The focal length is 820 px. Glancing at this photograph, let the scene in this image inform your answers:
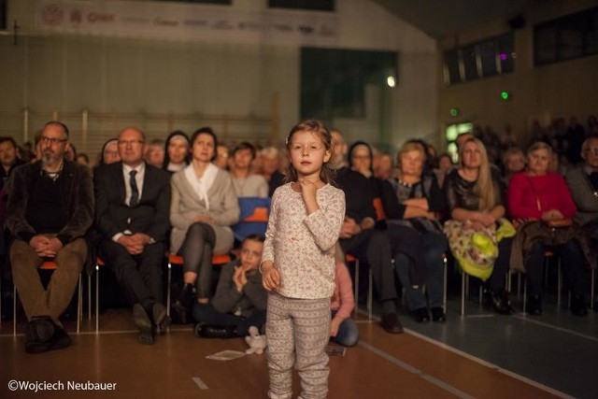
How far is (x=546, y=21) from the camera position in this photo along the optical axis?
14219 mm

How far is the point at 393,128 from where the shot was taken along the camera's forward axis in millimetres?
16375

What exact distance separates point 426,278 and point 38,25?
1023 centimetres

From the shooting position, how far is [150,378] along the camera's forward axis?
4188 millimetres

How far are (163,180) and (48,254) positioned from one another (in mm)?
1029

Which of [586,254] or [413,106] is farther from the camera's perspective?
[413,106]

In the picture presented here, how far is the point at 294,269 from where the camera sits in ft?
10.9

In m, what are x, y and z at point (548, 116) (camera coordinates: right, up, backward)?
(4.31, 1.43, -14.14)

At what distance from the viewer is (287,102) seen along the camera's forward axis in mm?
15734

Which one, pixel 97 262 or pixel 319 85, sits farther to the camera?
pixel 319 85

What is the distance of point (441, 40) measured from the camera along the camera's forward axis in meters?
16.9

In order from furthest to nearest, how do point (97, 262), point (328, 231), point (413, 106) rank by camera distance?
1. point (413, 106)
2. point (97, 262)
3. point (328, 231)

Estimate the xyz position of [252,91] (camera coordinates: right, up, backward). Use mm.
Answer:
(-881, 2064, -15617)

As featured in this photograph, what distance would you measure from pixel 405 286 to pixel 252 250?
4.59ft

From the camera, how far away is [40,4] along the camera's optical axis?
14.0 meters

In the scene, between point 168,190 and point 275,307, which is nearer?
point 275,307

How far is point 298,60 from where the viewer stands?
1572 centimetres

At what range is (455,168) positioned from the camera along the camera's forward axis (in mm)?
6746

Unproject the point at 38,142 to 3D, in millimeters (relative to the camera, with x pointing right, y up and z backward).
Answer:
(-1882, 412, -5930)

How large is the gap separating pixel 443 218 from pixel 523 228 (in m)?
0.67

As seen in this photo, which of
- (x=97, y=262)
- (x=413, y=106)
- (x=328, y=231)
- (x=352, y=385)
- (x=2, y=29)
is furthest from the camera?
(x=413, y=106)

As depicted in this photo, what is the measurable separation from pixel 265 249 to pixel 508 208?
3.93 m

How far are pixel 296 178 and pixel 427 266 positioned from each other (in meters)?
2.98
